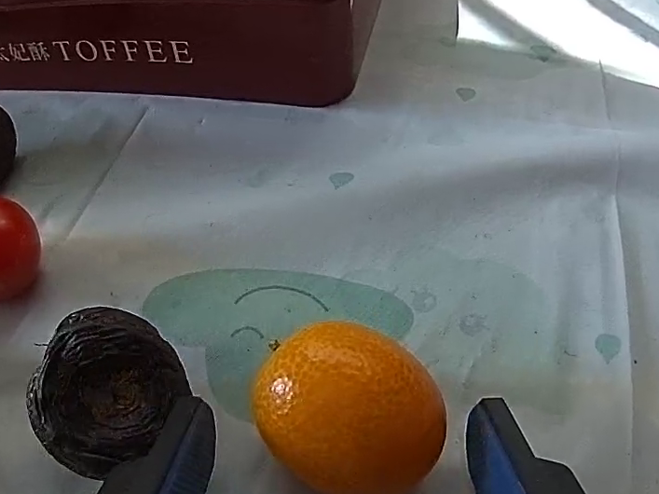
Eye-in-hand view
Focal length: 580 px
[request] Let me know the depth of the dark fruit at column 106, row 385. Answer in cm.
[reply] about 11.4 cm
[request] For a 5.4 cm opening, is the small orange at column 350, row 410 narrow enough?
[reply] yes
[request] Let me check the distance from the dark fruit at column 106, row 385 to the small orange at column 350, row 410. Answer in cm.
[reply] about 5.2 cm
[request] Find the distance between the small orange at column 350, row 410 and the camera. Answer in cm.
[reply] about 10.6 cm
